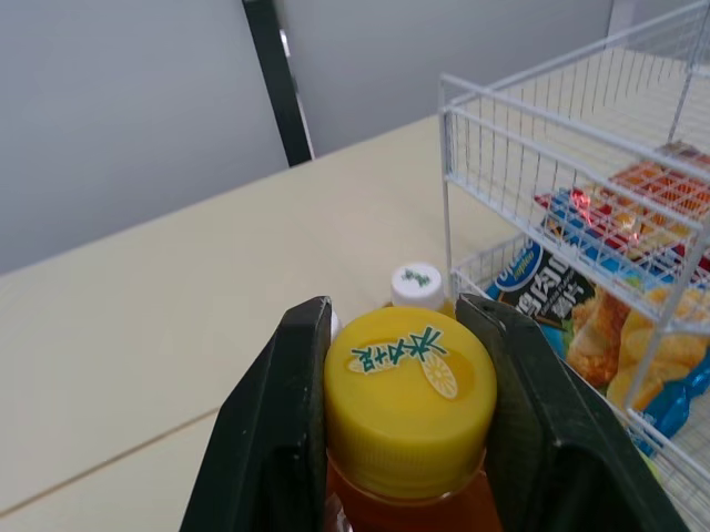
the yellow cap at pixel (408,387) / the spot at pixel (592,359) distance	26.7 centimetres
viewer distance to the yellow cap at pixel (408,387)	7.3 centimetres
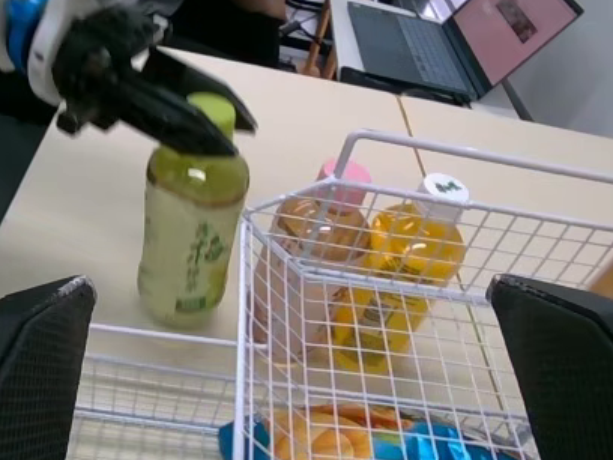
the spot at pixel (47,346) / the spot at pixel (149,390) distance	30.9 centimetres
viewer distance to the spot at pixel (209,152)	30.8 centimetres
